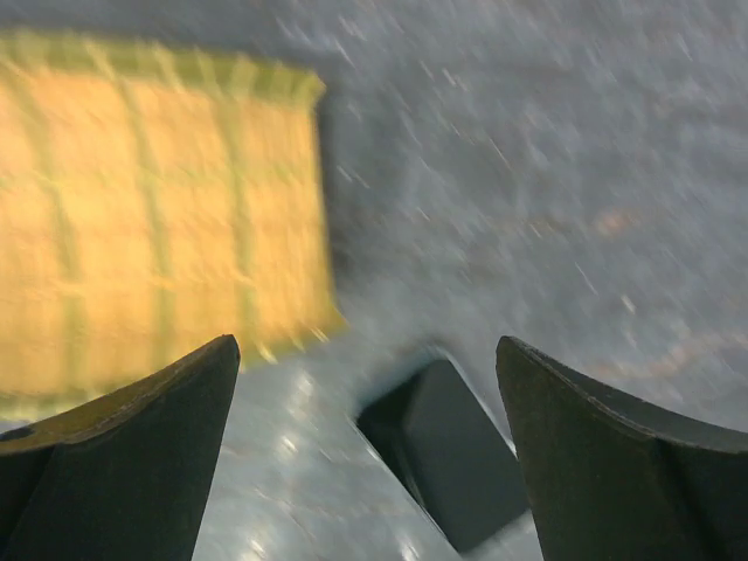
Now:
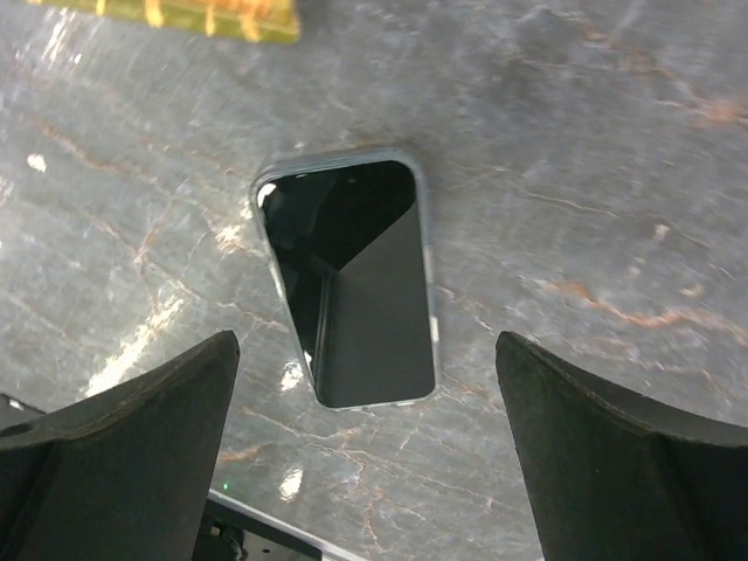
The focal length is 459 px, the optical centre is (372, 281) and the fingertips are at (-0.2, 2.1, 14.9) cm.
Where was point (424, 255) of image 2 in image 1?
[481, 404]
